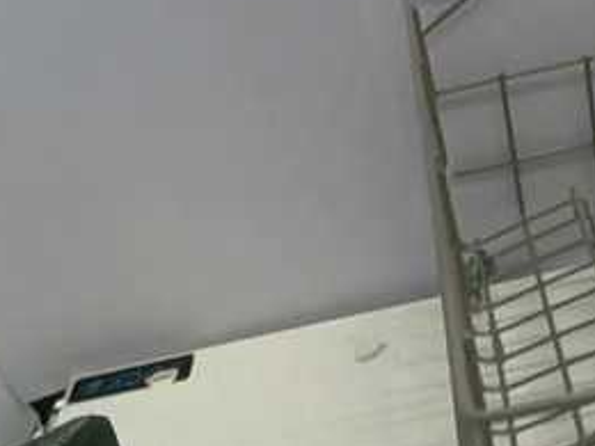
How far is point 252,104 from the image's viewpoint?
662 millimetres

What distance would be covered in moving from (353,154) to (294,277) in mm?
118

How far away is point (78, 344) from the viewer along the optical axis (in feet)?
2.532

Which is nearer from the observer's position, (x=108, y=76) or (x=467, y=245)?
(x=108, y=76)

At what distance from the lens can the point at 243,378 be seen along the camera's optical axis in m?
0.713

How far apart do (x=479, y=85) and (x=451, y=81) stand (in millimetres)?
20

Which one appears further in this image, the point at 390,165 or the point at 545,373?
the point at 390,165

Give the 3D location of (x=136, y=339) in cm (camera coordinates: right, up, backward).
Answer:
(-13.4, -9.9, -76.8)

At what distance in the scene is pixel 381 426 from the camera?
24.24 inches

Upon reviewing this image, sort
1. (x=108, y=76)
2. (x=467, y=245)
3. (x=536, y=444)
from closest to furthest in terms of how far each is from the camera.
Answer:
(x=536, y=444) → (x=108, y=76) → (x=467, y=245)

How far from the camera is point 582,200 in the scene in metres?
0.686

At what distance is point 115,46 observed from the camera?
25.34 inches

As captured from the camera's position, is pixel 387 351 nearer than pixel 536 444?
No

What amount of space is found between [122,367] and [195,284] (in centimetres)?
10.8

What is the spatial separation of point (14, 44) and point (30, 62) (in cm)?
1.5

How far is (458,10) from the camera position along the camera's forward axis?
0.623 meters

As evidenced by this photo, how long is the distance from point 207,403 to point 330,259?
0.490 feet

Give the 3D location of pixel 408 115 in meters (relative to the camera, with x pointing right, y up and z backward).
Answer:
(0.081, 0.077, -0.661)

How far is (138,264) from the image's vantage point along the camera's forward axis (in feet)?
2.396

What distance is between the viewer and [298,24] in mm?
632

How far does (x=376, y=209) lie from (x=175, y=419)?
22.5 centimetres

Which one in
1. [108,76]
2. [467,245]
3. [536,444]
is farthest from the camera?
[467,245]

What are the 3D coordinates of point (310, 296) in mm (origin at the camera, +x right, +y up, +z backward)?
(11, -61, -742)
